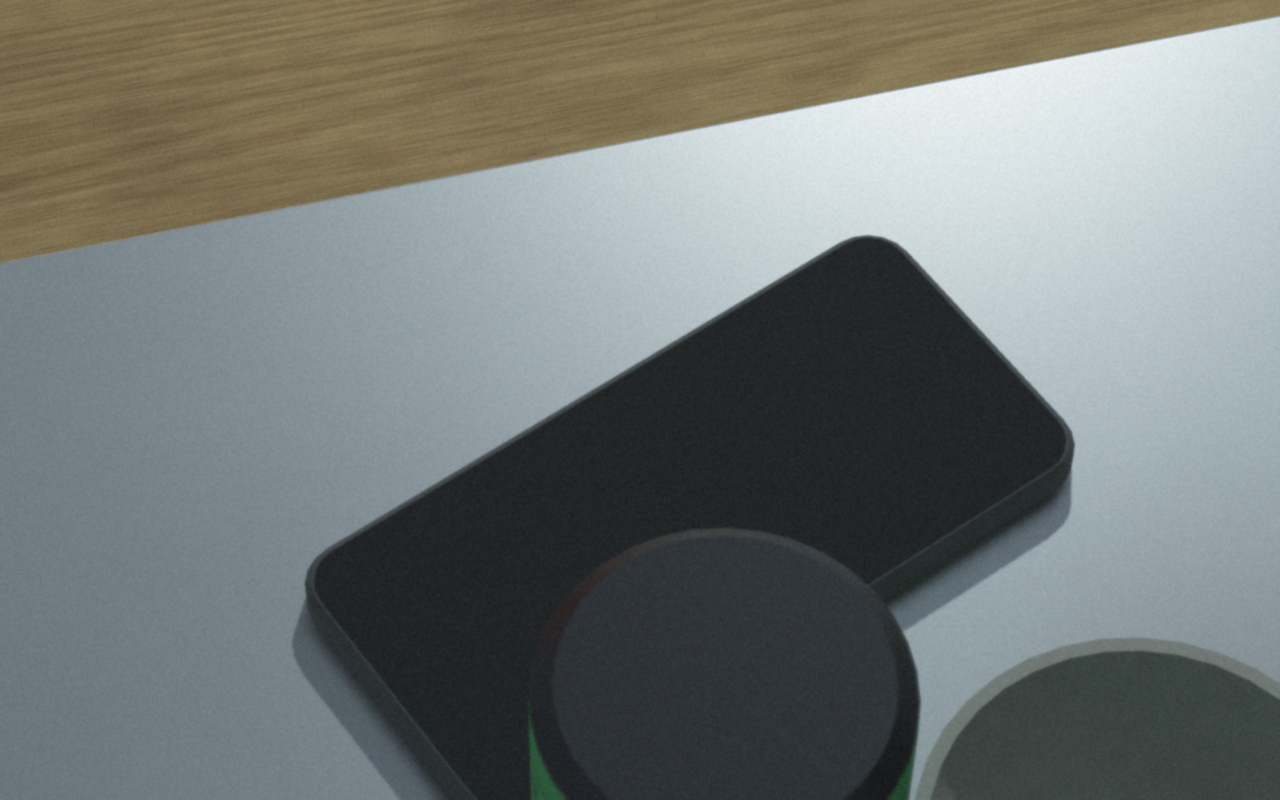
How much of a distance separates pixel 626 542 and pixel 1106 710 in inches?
4.08

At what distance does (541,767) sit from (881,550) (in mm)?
165

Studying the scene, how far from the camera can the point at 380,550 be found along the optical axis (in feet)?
2.656

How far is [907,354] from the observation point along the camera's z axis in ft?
2.746

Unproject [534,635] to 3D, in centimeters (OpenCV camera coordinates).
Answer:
(-2.1, 4.8, 79.9)

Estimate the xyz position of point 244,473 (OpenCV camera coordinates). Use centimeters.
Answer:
(-8.3, 1.5, 82.9)

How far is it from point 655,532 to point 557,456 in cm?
2.7

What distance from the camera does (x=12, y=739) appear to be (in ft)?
2.605

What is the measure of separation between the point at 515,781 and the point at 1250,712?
0.146 metres

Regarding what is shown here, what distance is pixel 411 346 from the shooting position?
2.779 feet

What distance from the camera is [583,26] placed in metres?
1.696

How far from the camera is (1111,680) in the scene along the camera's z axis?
0.786m

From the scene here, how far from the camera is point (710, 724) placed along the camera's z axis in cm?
65.9

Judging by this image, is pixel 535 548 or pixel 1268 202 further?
pixel 1268 202

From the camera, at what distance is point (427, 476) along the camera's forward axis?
0.829 meters

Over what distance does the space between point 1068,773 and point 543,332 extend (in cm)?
15.2

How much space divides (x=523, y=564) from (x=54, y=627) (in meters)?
0.097

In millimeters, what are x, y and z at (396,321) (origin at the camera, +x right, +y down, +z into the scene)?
(-52, -17, 851)

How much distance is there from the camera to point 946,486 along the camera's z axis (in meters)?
0.819

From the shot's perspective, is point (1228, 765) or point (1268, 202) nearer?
point (1228, 765)

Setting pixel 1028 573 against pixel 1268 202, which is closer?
pixel 1028 573
